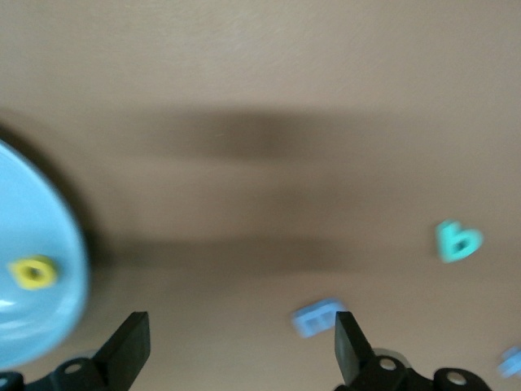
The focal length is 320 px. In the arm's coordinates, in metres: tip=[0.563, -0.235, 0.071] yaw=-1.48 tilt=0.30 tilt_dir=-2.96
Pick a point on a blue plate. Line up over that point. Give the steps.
Blue plate: at (37, 203)
Going straight down, the gripper lands at: (245, 243)
Gap right in the image ≈ -0.138 m
Gap up in the image ≈ 0.041 m
Image right, in the arm's axes = (cos(yaw), sin(yaw)) = (cos(-1.48), sin(-1.48)) = (0.091, -0.996)
Image up, in the arm's axes = (-sin(yaw), cos(yaw)) = (0.996, 0.091)
Move = gap right × image right + gap up × image up = -0.138 × (0.091, -0.996) + 0.041 × (0.996, 0.091) = (0.028, 0.141) m
New position = tip + move = (0.563, -0.235) + (0.028, 0.141) = (0.591, -0.094) m
Distance to move = √(0.028² + 0.141²) = 0.144 m
Lined up before moving (within 0.02 m)? 0.144 ≥ 0.02, so no
